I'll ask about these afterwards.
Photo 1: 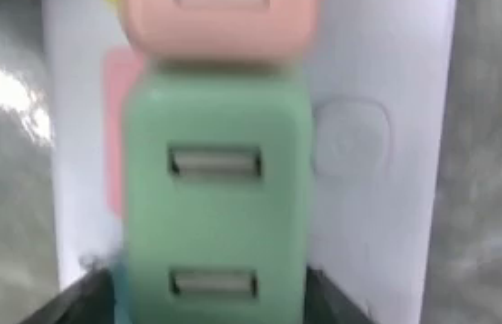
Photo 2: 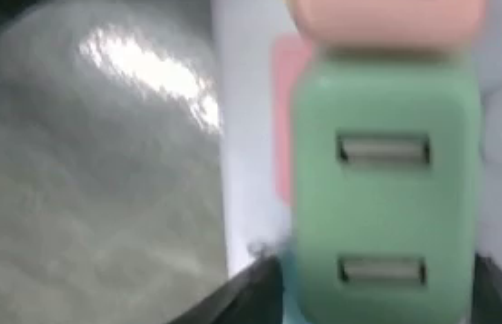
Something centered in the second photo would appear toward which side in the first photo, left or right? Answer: left
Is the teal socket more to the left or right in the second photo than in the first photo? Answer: right
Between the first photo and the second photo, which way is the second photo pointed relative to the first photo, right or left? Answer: left
